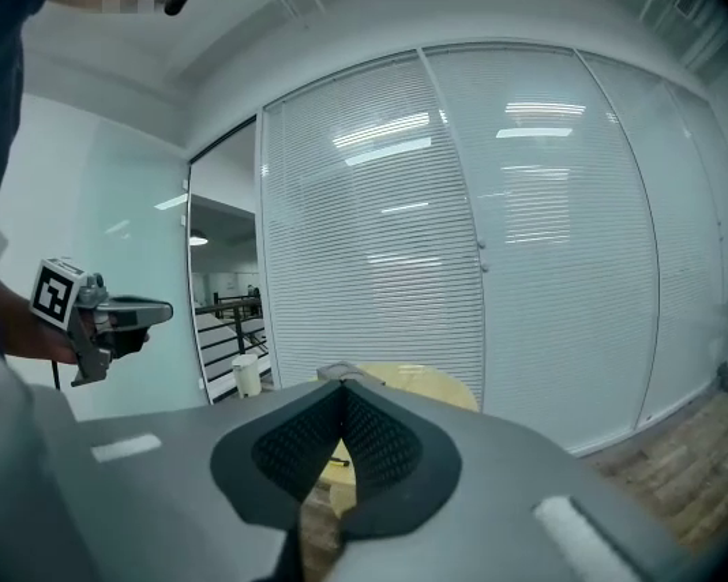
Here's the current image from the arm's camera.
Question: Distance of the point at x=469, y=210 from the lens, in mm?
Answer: 811 mm.

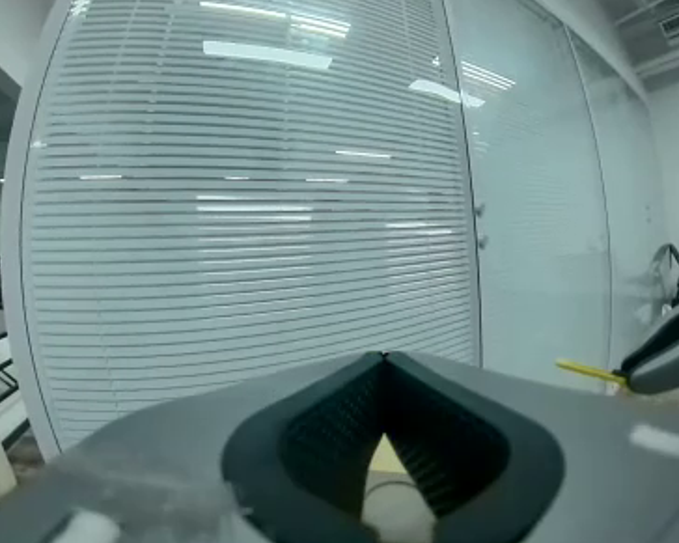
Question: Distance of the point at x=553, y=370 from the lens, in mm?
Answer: 992 mm.

